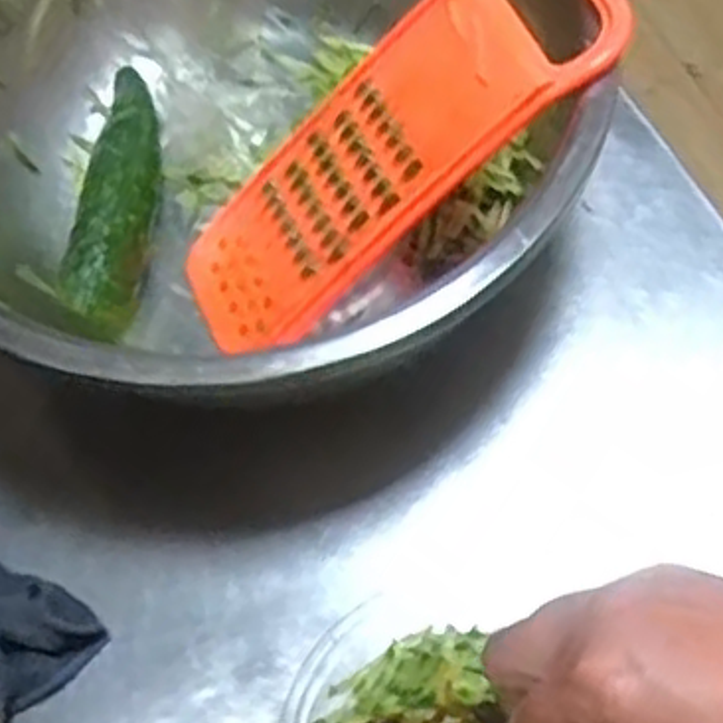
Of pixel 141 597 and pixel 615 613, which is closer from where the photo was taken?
pixel 615 613

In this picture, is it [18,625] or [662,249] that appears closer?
[18,625]

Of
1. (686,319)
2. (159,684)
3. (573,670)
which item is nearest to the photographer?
(573,670)

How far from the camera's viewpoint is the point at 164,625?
1.704 ft

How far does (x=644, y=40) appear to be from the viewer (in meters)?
1.771

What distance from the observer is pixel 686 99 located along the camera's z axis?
67.64 inches

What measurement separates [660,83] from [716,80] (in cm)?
9.5

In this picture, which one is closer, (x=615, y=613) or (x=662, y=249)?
(x=615, y=613)

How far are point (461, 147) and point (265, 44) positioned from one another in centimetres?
21.5

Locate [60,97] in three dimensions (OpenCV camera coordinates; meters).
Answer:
(-0.158, -0.137, 0.645)

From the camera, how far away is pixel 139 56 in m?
0.652

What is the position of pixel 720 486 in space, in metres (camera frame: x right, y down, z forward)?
(0.175, 0.060, 0.542)

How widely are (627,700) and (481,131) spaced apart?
10.81 inches

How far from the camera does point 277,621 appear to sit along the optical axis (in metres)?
0.517

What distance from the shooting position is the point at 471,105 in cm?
51.2

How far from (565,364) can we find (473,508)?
0.281ft

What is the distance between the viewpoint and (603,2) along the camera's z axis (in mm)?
503

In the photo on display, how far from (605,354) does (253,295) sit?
17.4 centimetres

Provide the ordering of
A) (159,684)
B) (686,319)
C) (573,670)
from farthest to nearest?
(686,319) → (159,684) → (573,670)

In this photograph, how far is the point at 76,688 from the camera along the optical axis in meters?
0.508

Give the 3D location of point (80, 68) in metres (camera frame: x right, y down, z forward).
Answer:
(-0.147, -0.153, 0.646)

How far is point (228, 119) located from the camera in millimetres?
624

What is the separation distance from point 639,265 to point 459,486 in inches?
6.04
